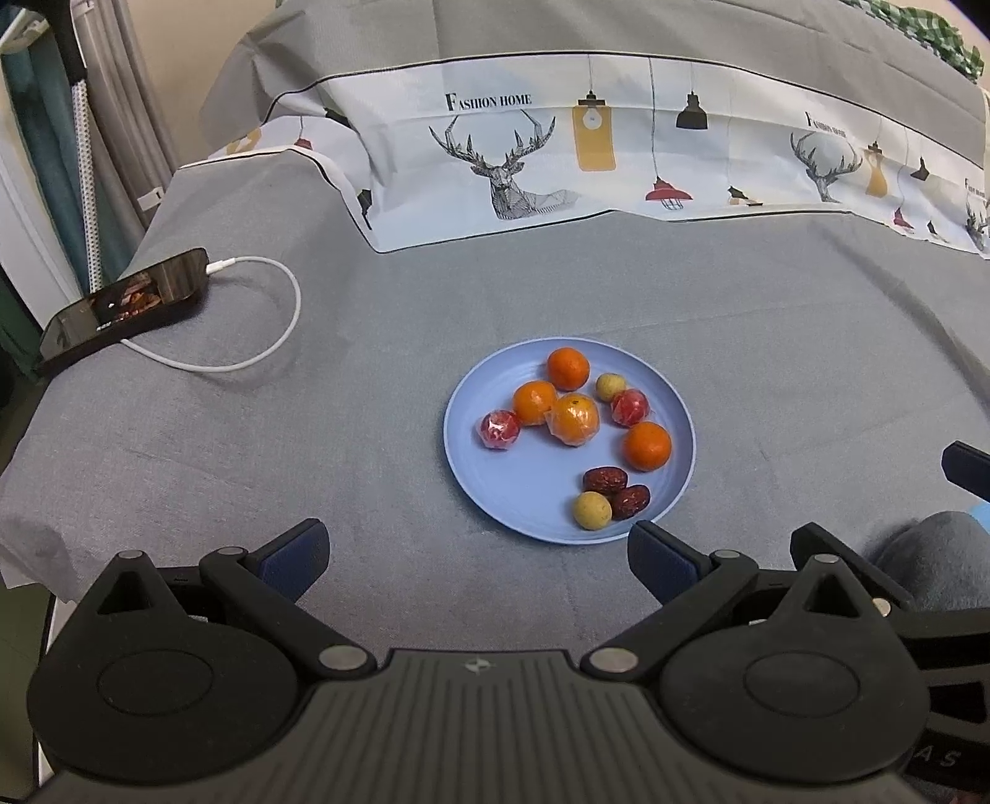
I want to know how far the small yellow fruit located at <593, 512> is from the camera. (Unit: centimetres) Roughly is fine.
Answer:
Roughly 31cm.
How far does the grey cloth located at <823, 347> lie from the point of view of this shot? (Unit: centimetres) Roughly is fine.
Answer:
It's 42cm away.
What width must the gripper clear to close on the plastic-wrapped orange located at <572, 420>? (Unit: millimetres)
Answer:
Looks like 40mm.
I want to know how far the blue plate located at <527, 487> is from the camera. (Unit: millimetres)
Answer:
About 342mm from the camera.
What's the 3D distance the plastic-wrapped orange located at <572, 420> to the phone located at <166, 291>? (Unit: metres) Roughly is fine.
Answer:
0.31m or so.
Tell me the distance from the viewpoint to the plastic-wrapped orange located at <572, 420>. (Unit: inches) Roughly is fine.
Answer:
It's about 13in away.
